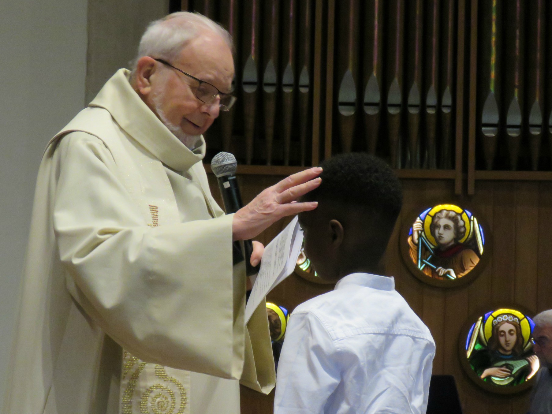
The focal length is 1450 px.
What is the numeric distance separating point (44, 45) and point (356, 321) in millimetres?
5503

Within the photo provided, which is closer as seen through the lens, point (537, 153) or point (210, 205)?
point (210, 205)

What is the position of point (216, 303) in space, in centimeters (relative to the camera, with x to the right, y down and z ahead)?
(-14, 23, 339)

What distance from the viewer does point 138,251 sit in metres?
3.35

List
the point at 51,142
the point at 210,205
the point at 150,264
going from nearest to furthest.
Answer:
the point at 150,264
the point at 51,142
the point at 210,205

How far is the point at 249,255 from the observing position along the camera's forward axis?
4.18 metres

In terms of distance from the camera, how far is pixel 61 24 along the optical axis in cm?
803

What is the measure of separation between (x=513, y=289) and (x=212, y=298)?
233 inches

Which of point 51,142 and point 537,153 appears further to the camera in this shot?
point 537,153

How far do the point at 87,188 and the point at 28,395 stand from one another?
1.73 ft

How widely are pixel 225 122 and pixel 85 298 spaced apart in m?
5.52

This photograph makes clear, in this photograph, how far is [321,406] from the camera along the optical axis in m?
2.58

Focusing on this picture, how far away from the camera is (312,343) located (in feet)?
8.64

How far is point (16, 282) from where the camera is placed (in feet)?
25.0

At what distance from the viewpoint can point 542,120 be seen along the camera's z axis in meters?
9.20

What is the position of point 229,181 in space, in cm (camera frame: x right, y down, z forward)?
(-13, -7, 401)

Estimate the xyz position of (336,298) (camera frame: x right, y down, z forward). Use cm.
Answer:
(12, 18, 278)

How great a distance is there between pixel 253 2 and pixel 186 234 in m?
5.90

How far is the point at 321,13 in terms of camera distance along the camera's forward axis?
29.6ft

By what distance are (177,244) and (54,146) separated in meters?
0.74

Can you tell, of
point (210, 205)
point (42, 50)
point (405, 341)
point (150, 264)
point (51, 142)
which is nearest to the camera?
point (405, 341)

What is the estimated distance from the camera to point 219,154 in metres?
4.10

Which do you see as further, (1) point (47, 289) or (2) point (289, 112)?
(2) point (289, 112)
